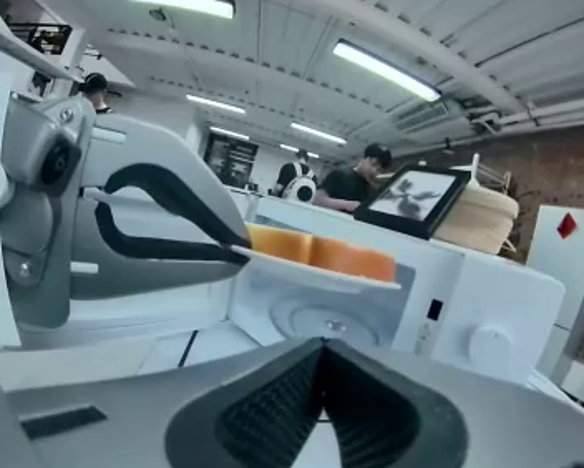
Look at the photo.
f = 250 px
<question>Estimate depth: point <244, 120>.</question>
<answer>443.7 cm</answer>
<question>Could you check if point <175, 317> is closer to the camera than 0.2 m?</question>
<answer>no</answer>
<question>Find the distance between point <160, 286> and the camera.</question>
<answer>13.2 cm</answer>
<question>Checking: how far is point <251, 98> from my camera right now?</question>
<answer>426.5 cm</answer>
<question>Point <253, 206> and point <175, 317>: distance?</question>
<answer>22.1 cm</answer>
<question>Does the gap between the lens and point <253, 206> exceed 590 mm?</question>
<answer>no</answer>
